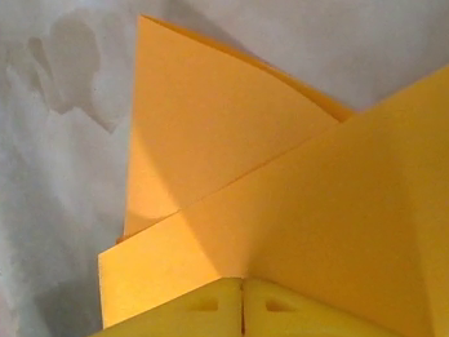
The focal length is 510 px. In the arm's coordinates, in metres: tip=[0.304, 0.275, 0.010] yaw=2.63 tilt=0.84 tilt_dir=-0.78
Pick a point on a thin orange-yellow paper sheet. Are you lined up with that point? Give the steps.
Thin orange-yellow paper sheet: pixel (395, 214)
Where the gripper would land if lowered straight down: (253, 299)
Error right in the image ≈ 0.027 m
Error up in the image ≈ 0.027 m
Image right, in the arm's axes = (cos(yaw), sin(yaw)) = (cos(2.63), sin(2.63)) = (-0.872, 0.490)
Image up, in the arm's axes = (-sin(yaw), cos(yaw)) = (-0.490, -0.872)
Move = error right × image right + error up × image up = 0.027 × (-0.872, 0.490) + 0.027 × (-0.490, -0.872) = (-0.037, -0.010) m
Target = tip + move = (0.304, 0.275) + (-0.037, -0.010) = (0.267, 0.265) m
Length of the move = √((-0.037)² + (-0.010)²) = 0.038 m
Lined up (within 0.02 m)? 0.038 ≥ 0.02, so no
